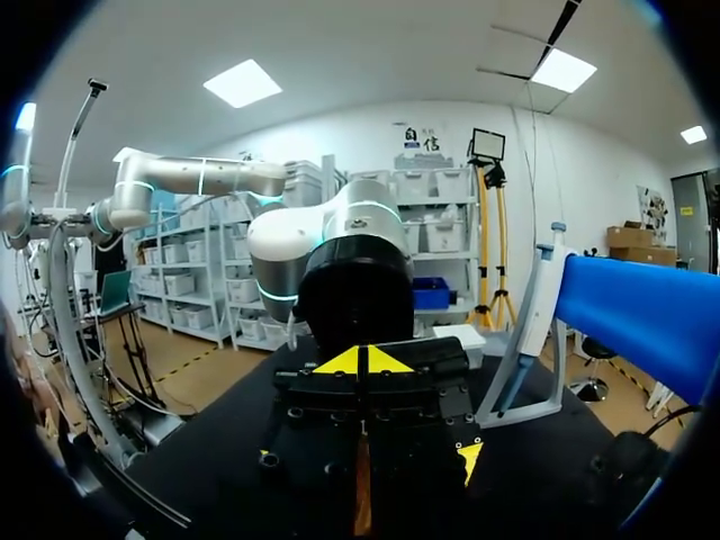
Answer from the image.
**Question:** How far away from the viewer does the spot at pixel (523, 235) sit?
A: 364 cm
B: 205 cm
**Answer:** B: 205 cm

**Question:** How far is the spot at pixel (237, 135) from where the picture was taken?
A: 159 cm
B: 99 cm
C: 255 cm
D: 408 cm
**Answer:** C: 255 cm

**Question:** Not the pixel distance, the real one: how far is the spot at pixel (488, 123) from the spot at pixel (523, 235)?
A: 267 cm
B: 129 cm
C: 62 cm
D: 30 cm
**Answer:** B: 129 cm

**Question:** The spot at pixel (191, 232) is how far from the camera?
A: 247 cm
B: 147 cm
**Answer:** A: 247 cm

